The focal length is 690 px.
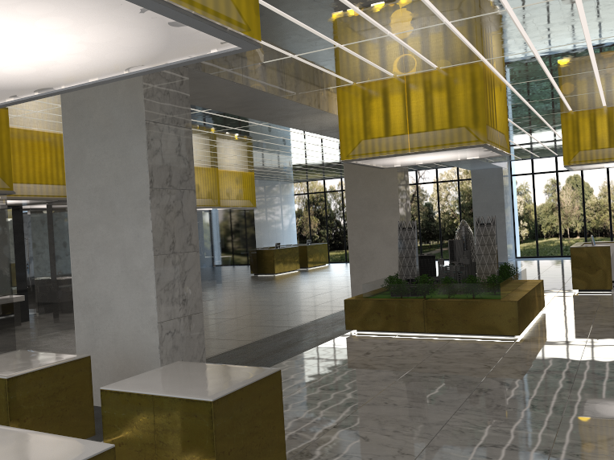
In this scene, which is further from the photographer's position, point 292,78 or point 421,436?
point 292,78

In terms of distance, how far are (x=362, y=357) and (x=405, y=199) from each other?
995 cm

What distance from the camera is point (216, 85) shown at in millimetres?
12827

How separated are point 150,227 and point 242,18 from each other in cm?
510

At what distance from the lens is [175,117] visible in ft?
35.2

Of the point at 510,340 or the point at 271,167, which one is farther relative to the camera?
the point at 271,167

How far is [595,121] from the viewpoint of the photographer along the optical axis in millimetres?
25690

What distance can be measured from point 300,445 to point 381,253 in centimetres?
1470

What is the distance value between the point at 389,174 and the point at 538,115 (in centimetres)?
653

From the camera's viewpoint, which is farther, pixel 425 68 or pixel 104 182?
pixel 425 68

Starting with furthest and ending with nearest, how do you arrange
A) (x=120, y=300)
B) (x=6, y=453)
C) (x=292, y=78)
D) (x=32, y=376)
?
(x=292, y=78)
(x=120, y=300)
(x=32, y=376)
(x=6, y=453)

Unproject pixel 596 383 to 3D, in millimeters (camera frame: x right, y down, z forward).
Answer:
(4233, 2362, 12206)

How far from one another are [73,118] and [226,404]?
19.7 feet

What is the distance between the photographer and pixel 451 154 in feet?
58.6

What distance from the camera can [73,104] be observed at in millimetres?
10405

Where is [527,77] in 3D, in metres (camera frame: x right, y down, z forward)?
(5.00, -3.62, 18.61)

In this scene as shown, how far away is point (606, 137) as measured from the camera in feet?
84.0

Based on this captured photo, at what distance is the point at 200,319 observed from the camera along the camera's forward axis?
11124 mm

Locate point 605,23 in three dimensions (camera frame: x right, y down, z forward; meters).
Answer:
(4.98, -3.60, 14.08)

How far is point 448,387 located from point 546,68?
364 inches

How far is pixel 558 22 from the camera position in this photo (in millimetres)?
13581

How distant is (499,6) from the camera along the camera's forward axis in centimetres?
1205

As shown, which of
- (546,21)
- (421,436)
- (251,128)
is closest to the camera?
(421,436)
